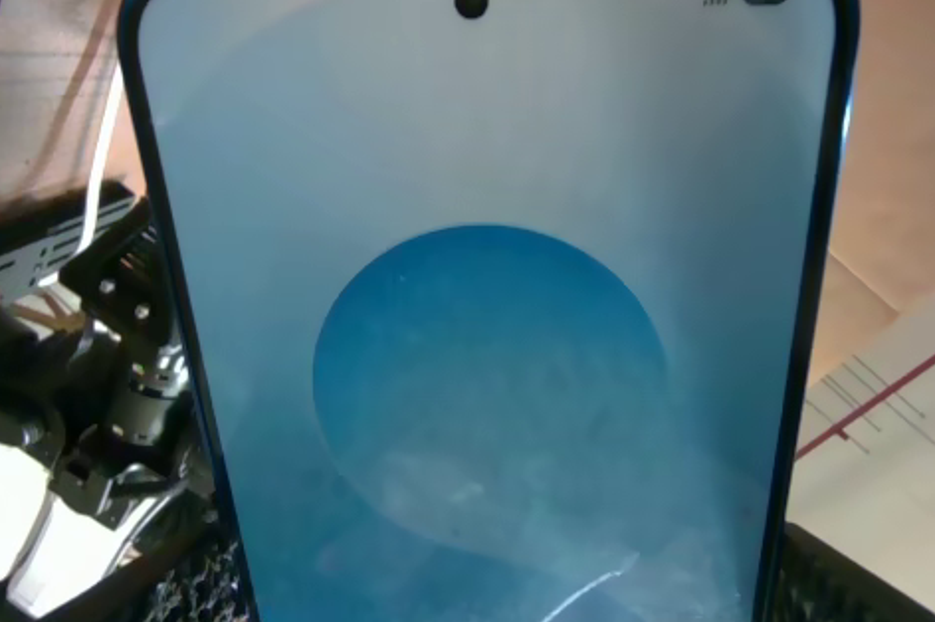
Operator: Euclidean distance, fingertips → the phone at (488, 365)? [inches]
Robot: 1.3 inches
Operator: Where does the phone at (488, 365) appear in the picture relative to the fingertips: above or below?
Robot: above
